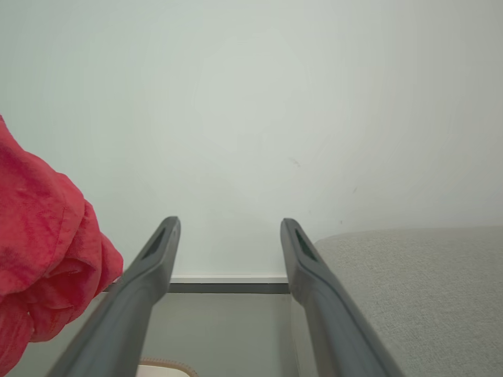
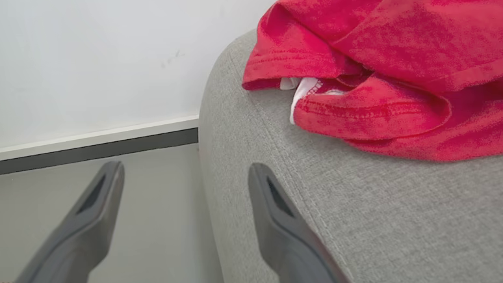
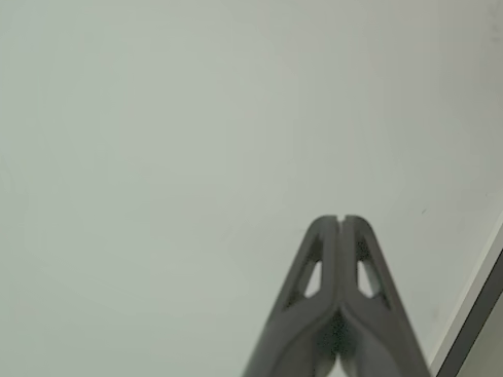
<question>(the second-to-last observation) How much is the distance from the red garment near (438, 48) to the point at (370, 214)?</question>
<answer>About 8.4 cm</answer>
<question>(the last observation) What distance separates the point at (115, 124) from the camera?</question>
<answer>About 70.9 cm</answer>
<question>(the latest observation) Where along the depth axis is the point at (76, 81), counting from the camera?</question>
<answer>About 68.5 cm</answer>
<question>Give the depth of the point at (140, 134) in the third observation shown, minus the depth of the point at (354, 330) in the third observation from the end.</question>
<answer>65.0 cm</answer>
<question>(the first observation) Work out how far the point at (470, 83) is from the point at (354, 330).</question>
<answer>About 82.9 cm</answer>
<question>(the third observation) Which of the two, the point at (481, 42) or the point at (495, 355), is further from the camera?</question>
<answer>The point at (495, 355)</answer>
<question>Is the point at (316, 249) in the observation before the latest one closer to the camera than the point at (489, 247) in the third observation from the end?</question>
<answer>Yep</answer>
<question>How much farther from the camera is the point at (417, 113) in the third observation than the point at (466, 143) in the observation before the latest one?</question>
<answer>50.6 cm</answer>
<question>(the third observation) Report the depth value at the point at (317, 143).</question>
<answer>About 70.0 cm</answer>
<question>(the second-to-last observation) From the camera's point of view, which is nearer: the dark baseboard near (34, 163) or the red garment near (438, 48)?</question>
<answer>The red garment</answer>
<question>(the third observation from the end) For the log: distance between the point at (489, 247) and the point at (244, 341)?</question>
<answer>About 57.0 cm</answer>
